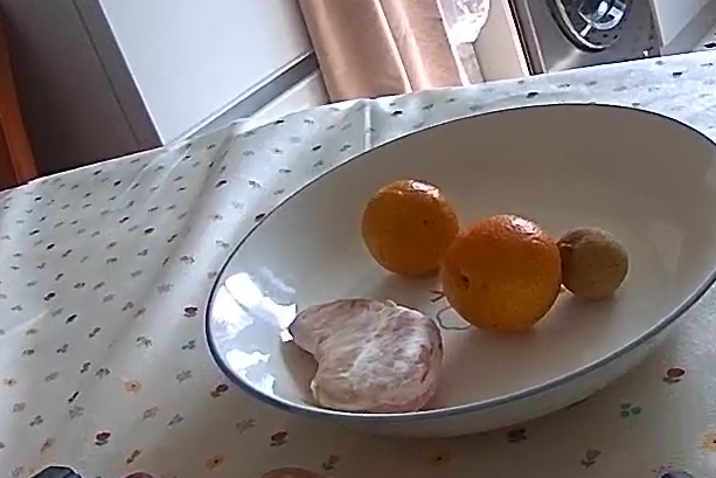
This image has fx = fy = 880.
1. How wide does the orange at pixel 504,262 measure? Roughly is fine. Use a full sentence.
The orange at pixel 504,262 measures 4 cm across.
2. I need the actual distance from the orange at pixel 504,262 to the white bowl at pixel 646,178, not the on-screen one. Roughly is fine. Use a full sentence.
A straight line from the orange at pixel 504,262 to the white bowl at pixel 646,178 would be 9 cm long.
